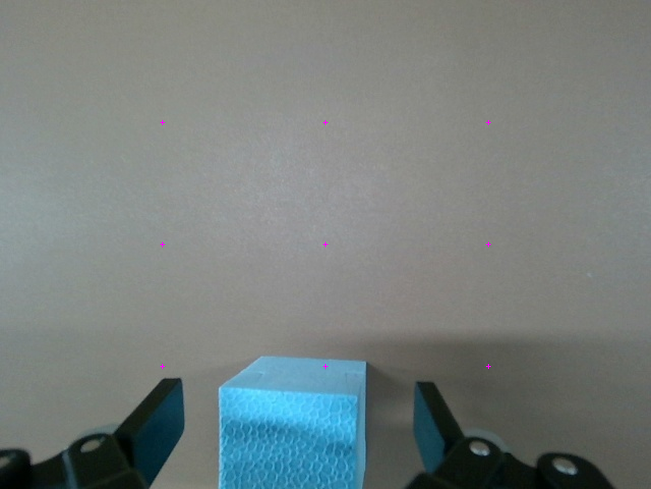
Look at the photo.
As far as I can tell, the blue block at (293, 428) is 158 mm from the camera.
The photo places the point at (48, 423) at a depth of 237 mm.
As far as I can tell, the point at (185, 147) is 236 mm from the camera.
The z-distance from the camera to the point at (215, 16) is 240 mm.
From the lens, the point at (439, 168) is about 215 mm away.
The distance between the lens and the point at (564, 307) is 202 mm.
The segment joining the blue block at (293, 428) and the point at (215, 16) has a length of 236 mm.
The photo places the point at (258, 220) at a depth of 227 mm.
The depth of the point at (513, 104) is 212 mm.
